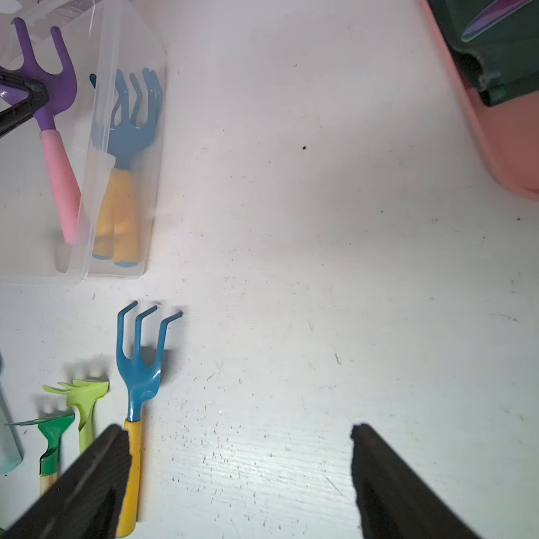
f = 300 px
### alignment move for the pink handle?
left 6.1 inches; up 1.0 inches

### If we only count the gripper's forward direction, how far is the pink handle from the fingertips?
8.4 inches

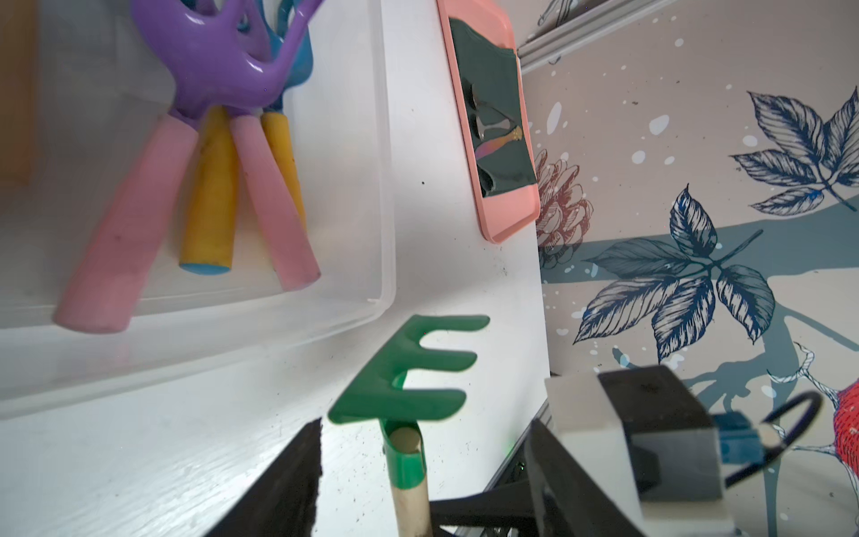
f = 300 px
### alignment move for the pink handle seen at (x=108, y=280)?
left 5.7 inches; up 0.8 inches

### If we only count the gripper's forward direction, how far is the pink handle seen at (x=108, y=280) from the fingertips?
2.2 inches

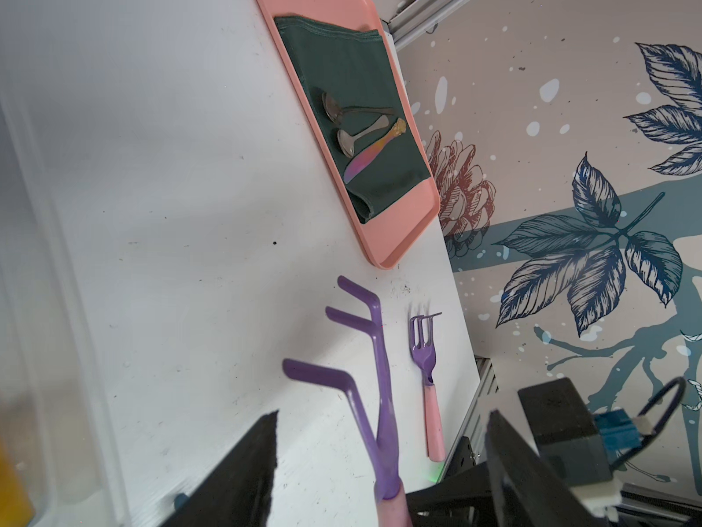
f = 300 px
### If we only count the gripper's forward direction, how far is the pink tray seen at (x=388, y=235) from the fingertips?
14.1 inches

